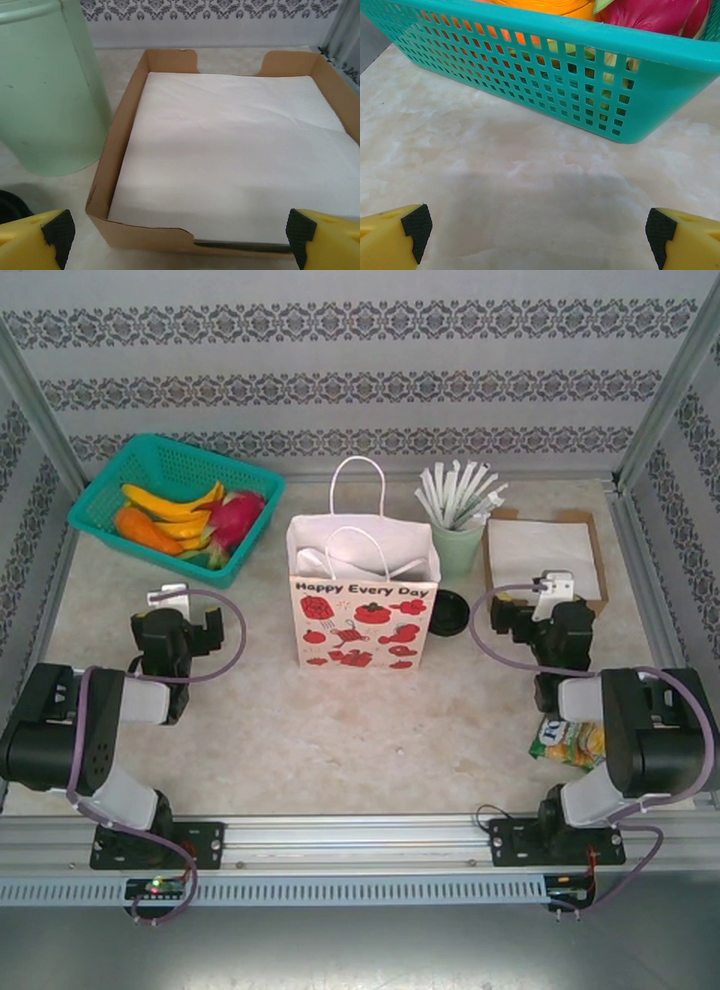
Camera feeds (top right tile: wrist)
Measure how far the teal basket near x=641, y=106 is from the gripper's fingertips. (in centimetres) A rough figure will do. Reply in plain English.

From the fingertips, the distance to the teal basket near x=641, y=106 comes to 8 cm.

